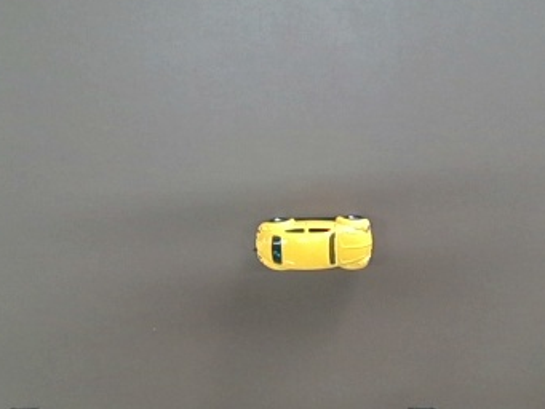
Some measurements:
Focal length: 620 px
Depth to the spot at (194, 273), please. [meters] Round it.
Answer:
0.60m
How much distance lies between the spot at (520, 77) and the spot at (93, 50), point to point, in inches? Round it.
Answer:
15in
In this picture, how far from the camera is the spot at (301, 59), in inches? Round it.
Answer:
22in
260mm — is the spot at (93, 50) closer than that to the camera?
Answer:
no
